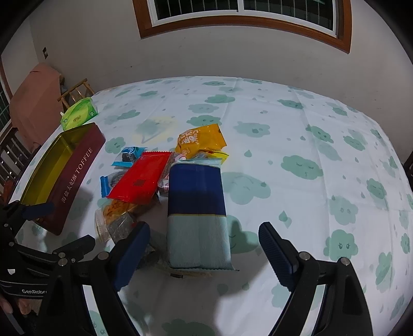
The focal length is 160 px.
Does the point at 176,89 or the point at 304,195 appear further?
the point at 176,89

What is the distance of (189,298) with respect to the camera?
12.7cm

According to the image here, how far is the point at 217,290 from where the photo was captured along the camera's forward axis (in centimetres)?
13.1

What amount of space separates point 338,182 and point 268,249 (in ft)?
0.637

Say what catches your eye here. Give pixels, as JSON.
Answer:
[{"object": "barred window", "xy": [245, 10]}]

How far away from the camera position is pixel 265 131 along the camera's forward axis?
0.259m

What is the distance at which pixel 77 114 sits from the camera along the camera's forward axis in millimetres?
355

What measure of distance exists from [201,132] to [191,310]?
233mm

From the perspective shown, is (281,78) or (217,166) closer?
(217,166)

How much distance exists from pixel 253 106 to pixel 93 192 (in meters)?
0.358

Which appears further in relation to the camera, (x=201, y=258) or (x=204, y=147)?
(x=204, y=147)

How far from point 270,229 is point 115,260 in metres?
0.098

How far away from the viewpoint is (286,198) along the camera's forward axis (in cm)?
18.1

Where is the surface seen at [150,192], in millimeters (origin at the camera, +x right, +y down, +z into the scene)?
(-59, 16, 168)

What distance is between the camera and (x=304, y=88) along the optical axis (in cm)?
83.5

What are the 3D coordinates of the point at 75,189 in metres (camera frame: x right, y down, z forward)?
(-0.233, 0.020, 0.219)

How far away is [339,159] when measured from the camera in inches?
8.16

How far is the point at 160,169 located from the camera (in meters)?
0.197
